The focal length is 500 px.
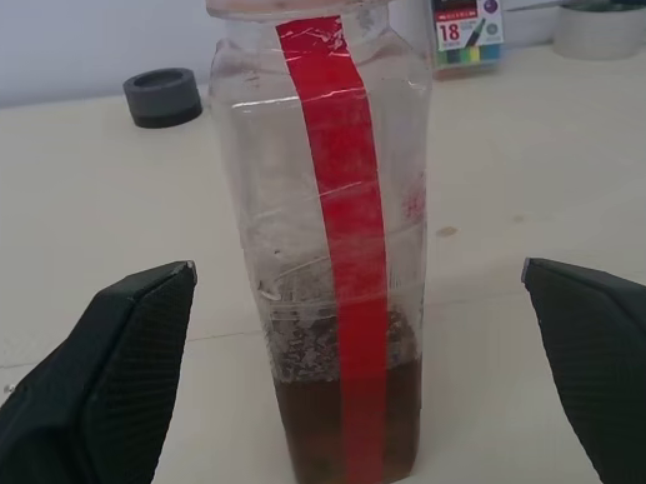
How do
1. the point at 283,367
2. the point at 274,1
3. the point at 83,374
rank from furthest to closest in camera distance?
the point at 283,367 > the point at 274,1 > the point at 83,374

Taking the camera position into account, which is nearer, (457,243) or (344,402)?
(344,402)

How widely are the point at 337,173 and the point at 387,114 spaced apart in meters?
0.016

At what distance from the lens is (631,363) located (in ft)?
0.224

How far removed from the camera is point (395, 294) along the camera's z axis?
12.3cm

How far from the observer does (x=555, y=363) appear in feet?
0.301

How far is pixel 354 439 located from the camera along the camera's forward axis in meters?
0.145

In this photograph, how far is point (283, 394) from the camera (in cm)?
13.8

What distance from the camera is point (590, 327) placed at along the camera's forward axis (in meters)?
0.079

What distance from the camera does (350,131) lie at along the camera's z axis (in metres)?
0.099

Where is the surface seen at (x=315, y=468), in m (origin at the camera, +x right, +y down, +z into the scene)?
(-0.002, 0.068, 0.150)

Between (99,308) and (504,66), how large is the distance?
50.4 centimetres

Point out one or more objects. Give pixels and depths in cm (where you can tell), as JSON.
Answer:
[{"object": "reddish-brown drink", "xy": [313, 430]}, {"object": "bottle", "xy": [324, 268], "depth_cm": 11.6}]

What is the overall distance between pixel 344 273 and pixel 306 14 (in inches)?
2.23

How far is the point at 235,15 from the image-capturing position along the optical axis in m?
0.094

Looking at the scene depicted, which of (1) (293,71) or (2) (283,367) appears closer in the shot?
(1) (293,71)

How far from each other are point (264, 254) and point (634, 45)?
1.705ft

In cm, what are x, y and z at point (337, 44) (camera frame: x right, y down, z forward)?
(0.3, -3.9, 9.6)
